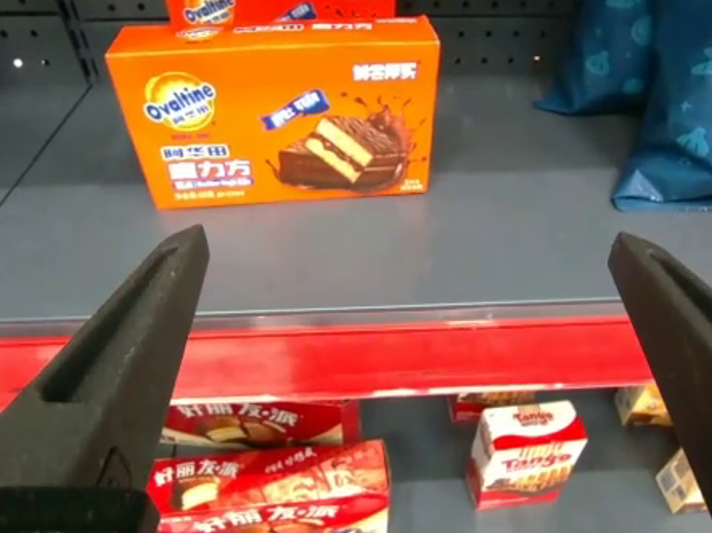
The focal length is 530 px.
does point x=529, y=164 sit further than 30 in away from the lens -> No.
Is it more than 23 in from the camera to point x=302, y=117? -> No.
Say the depth of point x=0, y=439. No need to be exact. -> 3 in.
For this image, determine the depth of point x=179, y=437. No need to be exact. -> 26 in.
Find out if point x=466, y=257 is farther than 6 in from the camera -> Yes.
How far away from the viewer does point x=460, y=254 sit? No need to be exact. -> 12 in.
How far does point x=402, y=384 lie from the point of view of this shot? No need to be exact. -> 11 in.
Not the pixel distance, the real one: how far is point x=529, y=164 from point x=466, y=257? No need to be exact. -> 5 in.
